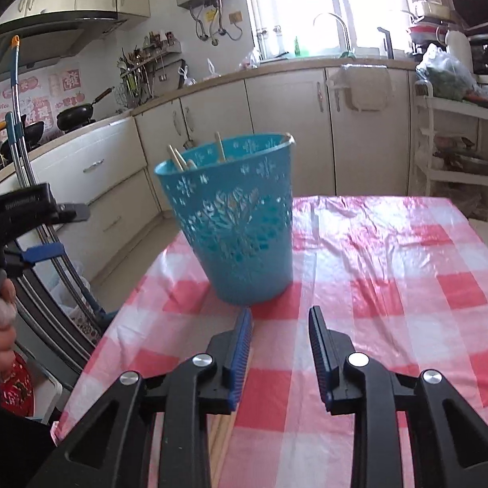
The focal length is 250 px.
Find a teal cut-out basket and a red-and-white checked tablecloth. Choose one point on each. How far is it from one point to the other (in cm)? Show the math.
Teal cut-out basket: at (237, 218), depth ~ 19.2 cm
Red-and-white checked tablecloth: at (400, 306), depth ~ 22.6 cm
Difference in the image plane ~ 17.7 cm
Depth difference = 22.6 - 19.2 = 3.4 cm
Distance = sqrt(difference in the image plane**2 + depth difference**2) = sqrt(17.7**2 + 3.4**2) = 18.0 cm
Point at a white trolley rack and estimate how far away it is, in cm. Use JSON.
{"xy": [459, 146], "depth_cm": 76.7}
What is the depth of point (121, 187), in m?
1.110
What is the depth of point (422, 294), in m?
0.231
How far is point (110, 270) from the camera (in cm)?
109.6
